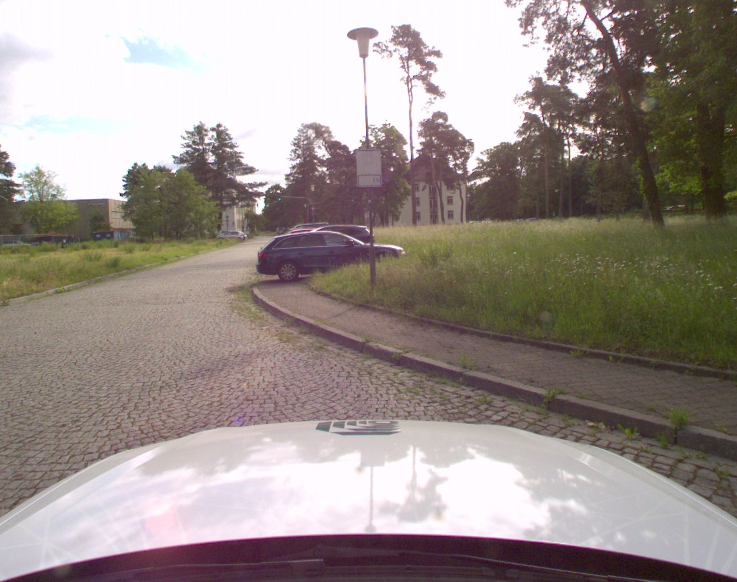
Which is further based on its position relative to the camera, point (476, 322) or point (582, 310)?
point (476, 322)

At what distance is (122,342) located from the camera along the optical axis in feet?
23.1

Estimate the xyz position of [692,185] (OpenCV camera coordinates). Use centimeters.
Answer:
(2132, -703, 3352)

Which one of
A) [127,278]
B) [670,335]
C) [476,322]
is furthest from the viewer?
[127,278]

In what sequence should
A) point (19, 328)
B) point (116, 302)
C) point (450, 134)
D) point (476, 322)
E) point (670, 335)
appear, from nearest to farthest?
point (670, 335), point (476, 322), point (19, 328), point (116, 302), point (450, 134)

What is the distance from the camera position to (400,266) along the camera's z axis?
9935 millimetres

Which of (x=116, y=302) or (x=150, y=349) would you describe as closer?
(x=150, y=349)

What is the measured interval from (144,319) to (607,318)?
7348 mm

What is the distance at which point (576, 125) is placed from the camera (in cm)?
7676

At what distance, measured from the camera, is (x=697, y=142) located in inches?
1149

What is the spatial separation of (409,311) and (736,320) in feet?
13.8

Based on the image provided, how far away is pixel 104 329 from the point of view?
8.01 meters

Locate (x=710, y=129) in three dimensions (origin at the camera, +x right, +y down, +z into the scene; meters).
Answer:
(20.70, -9.79, 30.40)

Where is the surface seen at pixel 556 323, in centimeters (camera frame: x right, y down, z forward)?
(228, 36, 633)

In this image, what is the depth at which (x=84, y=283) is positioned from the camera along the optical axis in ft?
55.7

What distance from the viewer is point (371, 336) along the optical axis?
7013 mm

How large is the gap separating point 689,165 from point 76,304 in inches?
1217

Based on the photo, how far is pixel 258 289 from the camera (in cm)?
1284

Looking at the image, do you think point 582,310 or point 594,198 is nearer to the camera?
point 582,310

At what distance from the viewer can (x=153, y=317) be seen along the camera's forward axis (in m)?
9.26

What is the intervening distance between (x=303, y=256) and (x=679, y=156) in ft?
86.3

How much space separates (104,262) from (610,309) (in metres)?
20.7

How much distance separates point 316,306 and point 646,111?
2546cm
